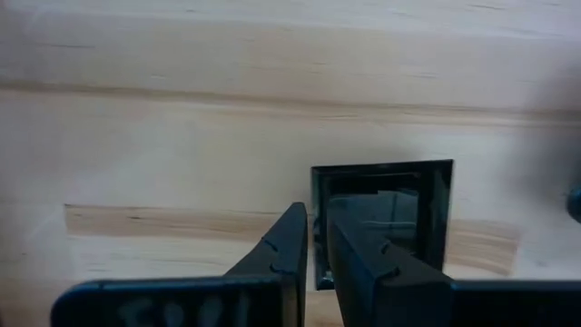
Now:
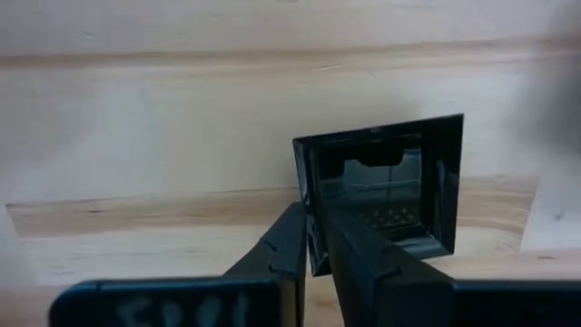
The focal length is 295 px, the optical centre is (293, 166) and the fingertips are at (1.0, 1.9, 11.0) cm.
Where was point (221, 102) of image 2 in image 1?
[253, 135]
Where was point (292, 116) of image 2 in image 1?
[311, 151]
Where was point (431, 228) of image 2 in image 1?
[424, 257]
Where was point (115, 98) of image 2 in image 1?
[166, 125]
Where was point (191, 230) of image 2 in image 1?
[212, 242]
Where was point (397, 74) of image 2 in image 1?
[402, 127]
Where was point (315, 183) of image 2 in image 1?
[325, 206]
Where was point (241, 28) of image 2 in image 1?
[278, 80]
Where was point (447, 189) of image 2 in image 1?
[437, 223]
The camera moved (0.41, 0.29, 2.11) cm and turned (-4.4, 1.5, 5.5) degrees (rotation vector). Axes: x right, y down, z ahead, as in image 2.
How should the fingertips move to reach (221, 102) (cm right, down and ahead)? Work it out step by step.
In image 1: (253, 135)
Lens distortion: small
Corrected for the turn = (253, 135) rotated by (4.4, -1.5, -5.5) degrees = (241, 116)
Shift in x = 241 − 221 = 20 px
Pixels from centre = 241 − 293 = -52 px
Depth = (focal length × move right − pixels from centre × move ahead) / shift = (295 × 0.41 − (-52) × 2.11) / 20 = (120.95 − (-109.72)) / 20 = 230.67 / 20 = 11.5 cm
Right of the camera = (x − centre x) × depth / focal length = (221 − 293) × 11.5 / 295 = -2.8 cm
Down from the camera = (y − centre y) × depth / focal length = (102 − 166) × 11.5 / 295 = -2.5 cm
From the fingertips = (right, down, depth) − fingertips = (-2.8, -2.5, 11.5) − (1.0, 1.9, 11.0) = (-3.8, -4.4, 0.5) cm
If I closed now, would that point be between the fingertips? no
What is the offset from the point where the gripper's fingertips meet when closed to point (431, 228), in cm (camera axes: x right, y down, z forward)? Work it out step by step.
In image 1: (424, 257)
Lens distortion: small
Corrected for the turn = (424, 257) rotated by (4.4, -1.5, -5.5) degrees = (419, 220)
Shift in x = 419 − 431 = -12 px
Pixels from centre = 419 − 293 = 126 px
Depth = (focal length × move right − pixels from centre × move ahead) / shift = (295 × 0.41 − 126 × 2.11) / (-12) = (120.95 − 265.86) / (-12) = -144.91 / (-12) = 12.1 cm
Right of the camera = (x − centre x) × depth / focal length = (431 − 293) × 12.1 / 295 = 5.7 cm
Down from the camera = (y − centre y) × depth / focal length = (228 − 166) × 12.1 / 295 = 2.5 cm
From the fingertips = (right, down, depth) − fingertips = (5.7, 2.5, 12.1) − (1.0, 1.9, 11.0) = (4.7, 0.6, 1.1) cm
If I closed now, would that point be between the fingertips? maybe
